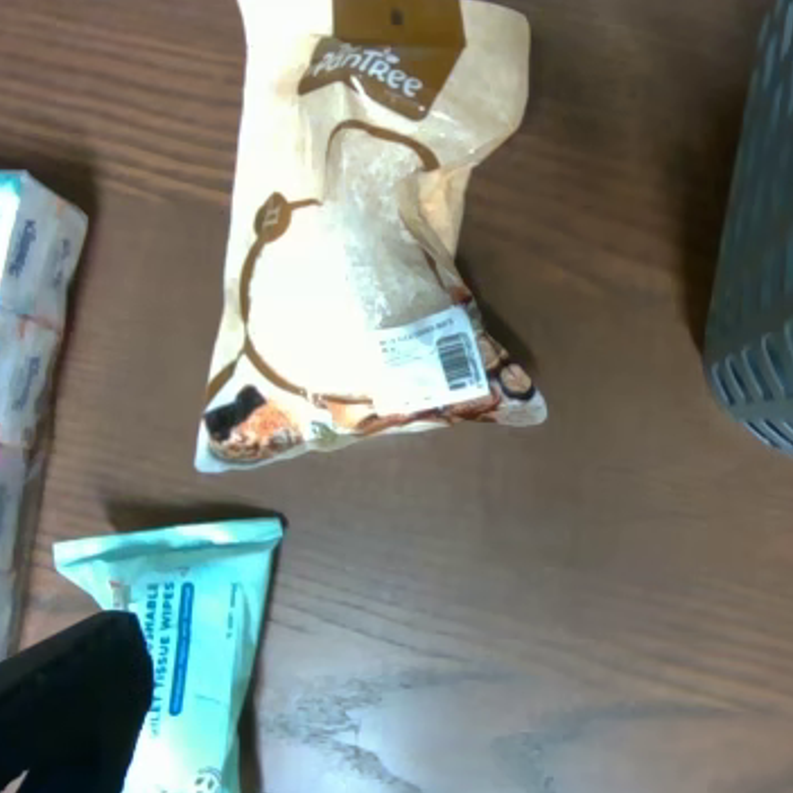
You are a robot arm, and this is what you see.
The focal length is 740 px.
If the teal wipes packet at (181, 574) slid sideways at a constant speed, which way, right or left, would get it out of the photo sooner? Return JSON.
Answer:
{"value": "left"}
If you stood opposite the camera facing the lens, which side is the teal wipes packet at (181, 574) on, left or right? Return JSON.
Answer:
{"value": "right"}
